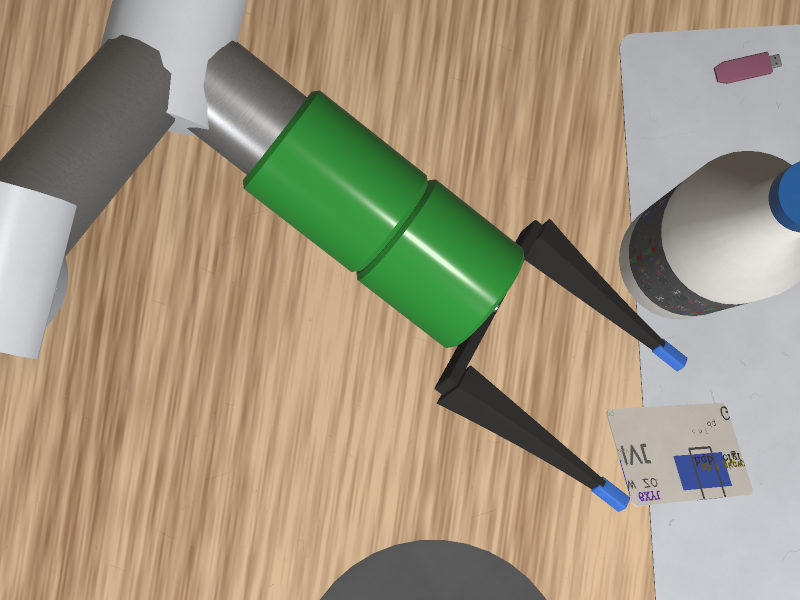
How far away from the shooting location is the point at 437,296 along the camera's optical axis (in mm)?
732

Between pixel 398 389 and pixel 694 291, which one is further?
pixel 398 389

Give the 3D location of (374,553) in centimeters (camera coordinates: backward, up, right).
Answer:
(-89.2, -15.6, -1.6)

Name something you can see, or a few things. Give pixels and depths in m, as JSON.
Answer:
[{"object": "plug", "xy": [746, 67], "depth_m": 0.921}]

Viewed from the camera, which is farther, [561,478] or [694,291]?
[561,478]

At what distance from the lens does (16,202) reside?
0.623 metres

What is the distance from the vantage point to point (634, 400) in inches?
36.05

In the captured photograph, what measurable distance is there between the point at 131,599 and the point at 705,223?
43.8 cm

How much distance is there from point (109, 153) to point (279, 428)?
0.290 m

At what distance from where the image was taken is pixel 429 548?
89.3cm

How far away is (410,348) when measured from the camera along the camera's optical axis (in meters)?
0.918

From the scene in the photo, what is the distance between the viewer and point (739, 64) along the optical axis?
3.024ft

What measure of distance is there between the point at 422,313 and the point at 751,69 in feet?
1.044

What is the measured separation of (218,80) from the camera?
714mm

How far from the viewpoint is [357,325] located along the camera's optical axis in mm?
919

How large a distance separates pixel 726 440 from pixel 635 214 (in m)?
0.179

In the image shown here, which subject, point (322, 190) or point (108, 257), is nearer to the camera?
point (322, 190)

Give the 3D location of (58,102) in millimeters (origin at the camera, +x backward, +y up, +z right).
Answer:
(-682, 93, -161)
